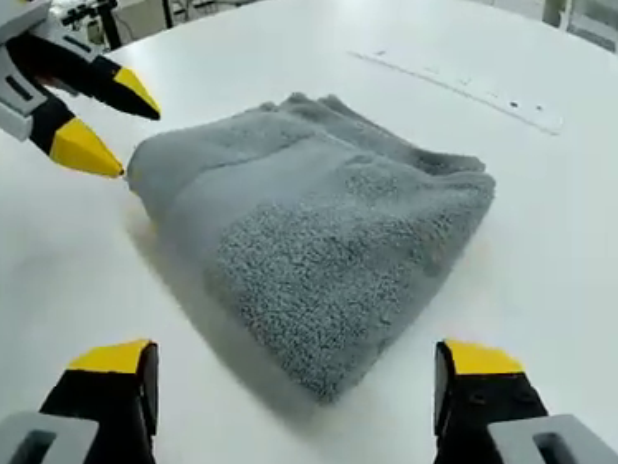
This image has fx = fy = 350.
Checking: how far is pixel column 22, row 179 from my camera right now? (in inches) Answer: Approximately 11.6 inches.
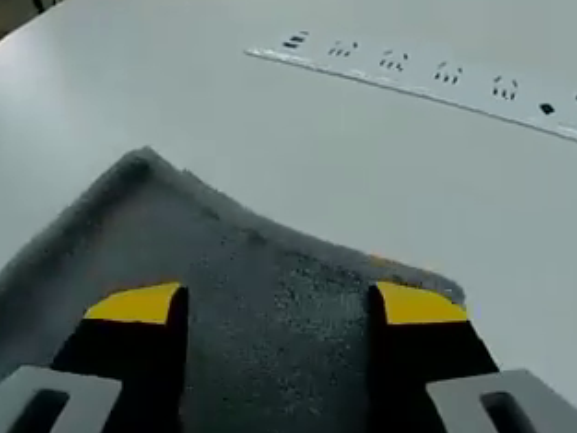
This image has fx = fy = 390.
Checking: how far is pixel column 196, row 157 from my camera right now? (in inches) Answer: Approximately 9.0 inches.
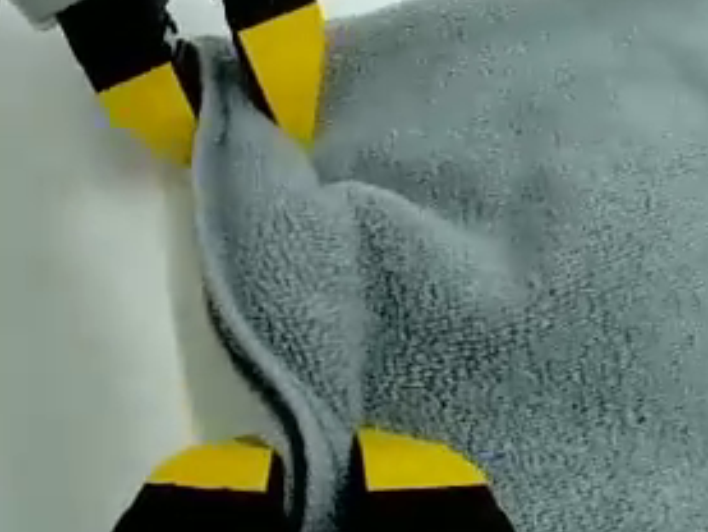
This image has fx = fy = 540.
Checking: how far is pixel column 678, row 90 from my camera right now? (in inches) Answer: Approximately 5.7 inches.
